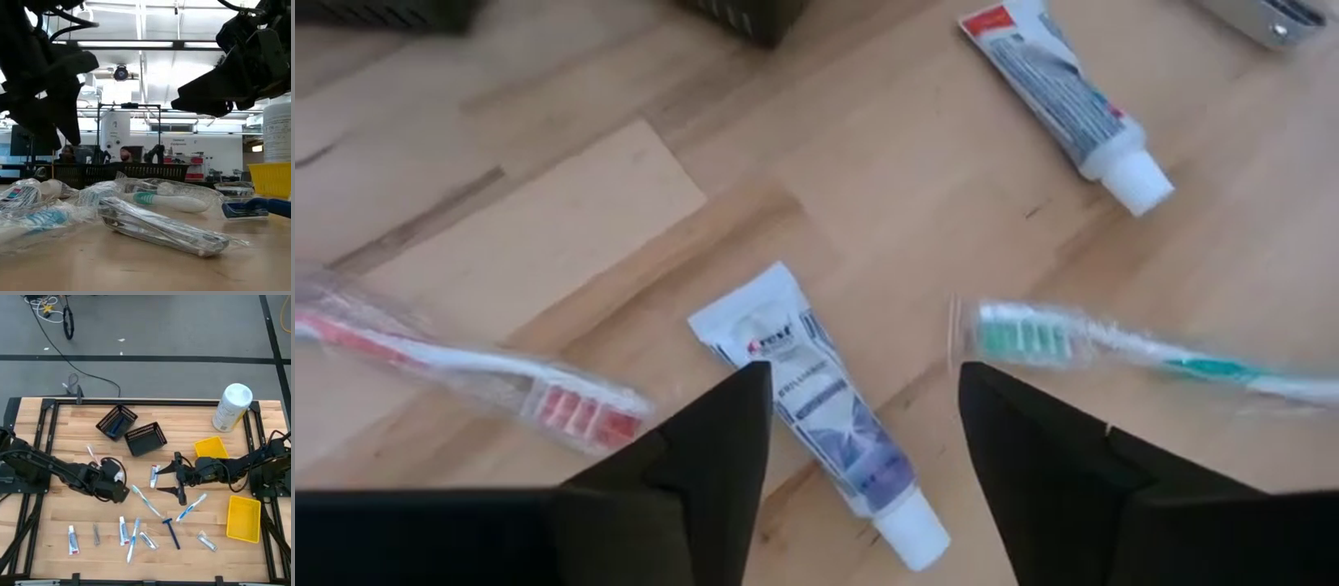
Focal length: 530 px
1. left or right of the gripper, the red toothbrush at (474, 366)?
left
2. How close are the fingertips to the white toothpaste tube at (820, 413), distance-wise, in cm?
5.1
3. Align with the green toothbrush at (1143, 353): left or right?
right
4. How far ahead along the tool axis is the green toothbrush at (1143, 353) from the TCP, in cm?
6.7
